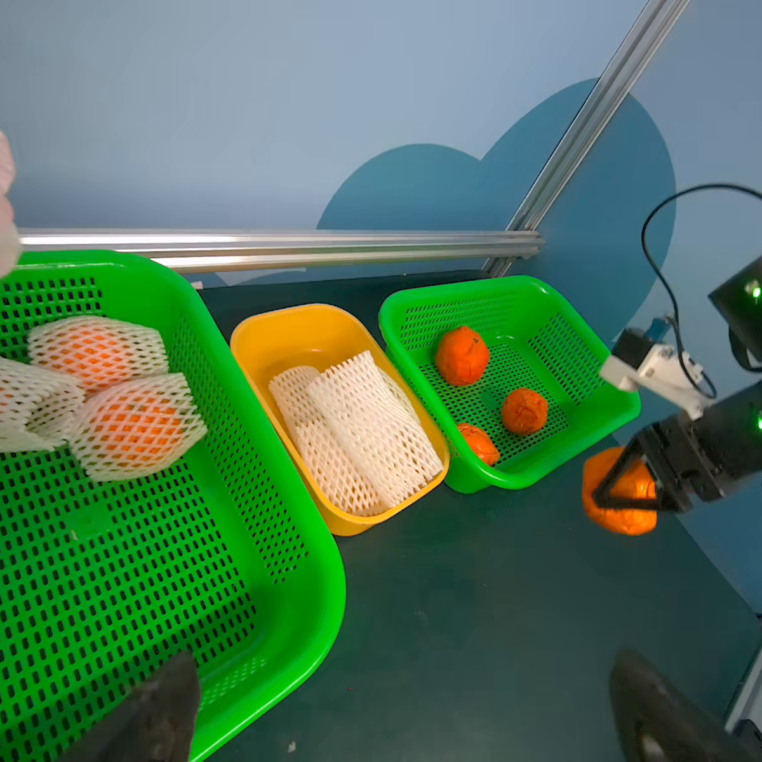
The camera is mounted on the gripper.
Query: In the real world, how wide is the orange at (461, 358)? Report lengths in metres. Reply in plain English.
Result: About 0.069 m across.
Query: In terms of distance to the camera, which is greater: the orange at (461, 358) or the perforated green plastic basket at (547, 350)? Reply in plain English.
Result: Looks like the perforated green plastic basket.
